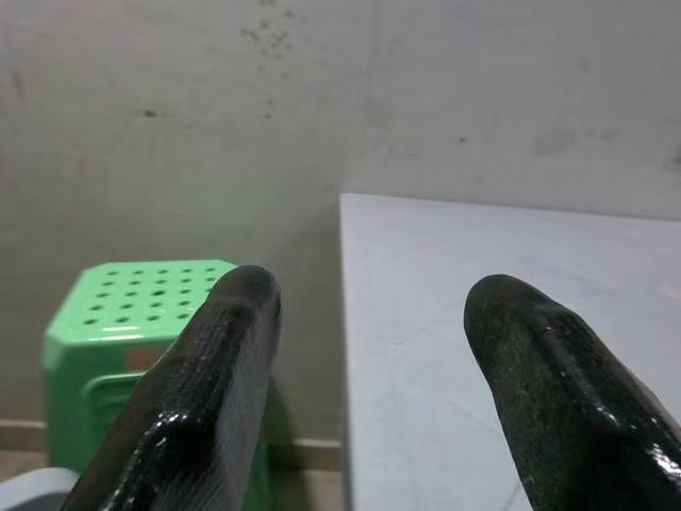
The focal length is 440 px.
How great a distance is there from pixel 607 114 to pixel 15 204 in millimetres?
1197

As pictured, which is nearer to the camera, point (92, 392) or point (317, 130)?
point (92, 392)

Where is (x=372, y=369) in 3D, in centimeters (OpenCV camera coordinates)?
(2.0, 8.1, 29.8)

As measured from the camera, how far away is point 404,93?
2.729 ft

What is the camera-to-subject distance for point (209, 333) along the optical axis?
6.8 cm

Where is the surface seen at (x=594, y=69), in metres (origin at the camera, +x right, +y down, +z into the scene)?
(0.489, -0.357, 0.837)

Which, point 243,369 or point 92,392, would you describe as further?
point 92,392

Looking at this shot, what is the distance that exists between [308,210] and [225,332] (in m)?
0.82

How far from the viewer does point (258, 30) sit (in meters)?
0.78

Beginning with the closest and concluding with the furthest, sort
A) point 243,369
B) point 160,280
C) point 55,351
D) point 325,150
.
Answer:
point 243,369 < point 55,351 < point 160,280 < point 325,150

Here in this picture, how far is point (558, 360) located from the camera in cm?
6.7

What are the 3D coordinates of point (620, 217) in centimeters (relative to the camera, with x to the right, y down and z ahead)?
(58.9, -7.5, 91.2)

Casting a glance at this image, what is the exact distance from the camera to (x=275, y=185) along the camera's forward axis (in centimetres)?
86.6

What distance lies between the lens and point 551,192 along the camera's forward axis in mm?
896

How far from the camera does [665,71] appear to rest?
840 millimetres

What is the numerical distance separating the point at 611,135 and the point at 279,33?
68.3cm

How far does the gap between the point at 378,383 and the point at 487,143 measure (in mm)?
708

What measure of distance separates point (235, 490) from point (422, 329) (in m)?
0.31

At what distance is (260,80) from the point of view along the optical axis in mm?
808

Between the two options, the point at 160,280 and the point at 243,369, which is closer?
the point at 243,369

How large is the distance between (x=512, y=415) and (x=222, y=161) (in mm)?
840

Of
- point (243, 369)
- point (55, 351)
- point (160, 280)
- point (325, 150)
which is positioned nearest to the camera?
point (243, 369)

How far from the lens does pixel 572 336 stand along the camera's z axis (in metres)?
0.07
